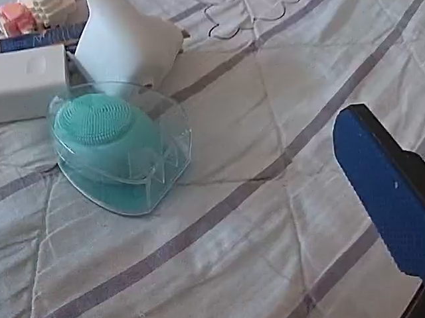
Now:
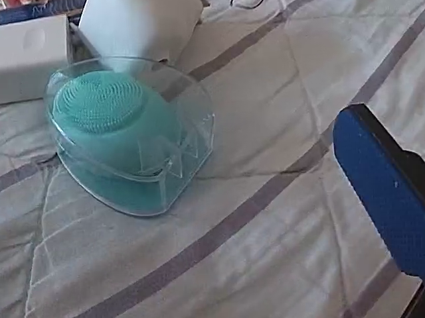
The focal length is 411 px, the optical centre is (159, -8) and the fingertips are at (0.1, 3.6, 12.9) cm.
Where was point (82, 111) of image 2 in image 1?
[79, 127]
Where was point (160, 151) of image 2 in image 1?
[146, 160]
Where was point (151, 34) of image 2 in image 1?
[138, 62]
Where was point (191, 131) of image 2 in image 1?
[171, 144]
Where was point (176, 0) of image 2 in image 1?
[159, 33]
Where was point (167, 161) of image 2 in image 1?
[152, 168]
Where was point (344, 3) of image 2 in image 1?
[311, 34]
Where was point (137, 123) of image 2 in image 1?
[127, 137]
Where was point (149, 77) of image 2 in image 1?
[137, 99]
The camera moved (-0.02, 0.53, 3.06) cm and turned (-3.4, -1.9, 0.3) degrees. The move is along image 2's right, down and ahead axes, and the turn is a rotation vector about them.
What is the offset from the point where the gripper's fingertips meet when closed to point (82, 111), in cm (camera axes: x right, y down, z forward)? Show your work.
Same point in image 1: (79, 127)
Lens distortion: too large to triangulate
Depth by eye ≈ 14.8 cm
Right of the camera ≈ -2.9 cm
Down from the camera ≈ 4.5 cm
Offset = (right, down, depth) - fingertips = (-2.9, 4.5, 14.8) - (0.1, 3.6, 12.9) = (-3.0, 0.9, 1.9) cm
Would closing now pinch that exact spot? no
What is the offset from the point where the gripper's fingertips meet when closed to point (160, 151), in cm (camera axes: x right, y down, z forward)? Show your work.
Same point in image 1: (146, 160)
Lens distortion: too large to triangulate
Depth by eye ≈ 13.8 cm
Right of the camera ≈ 0.0 cm
Down from the camera ≈ 5.7 cm
Offset = (right, down, depth) - fingertips = (0.0, 5.7, 13.8) - (0.1, 3.6, 12.9) = (-0.1, 2.1, 0.9) cm
Would closing now pinch that exact spot? no
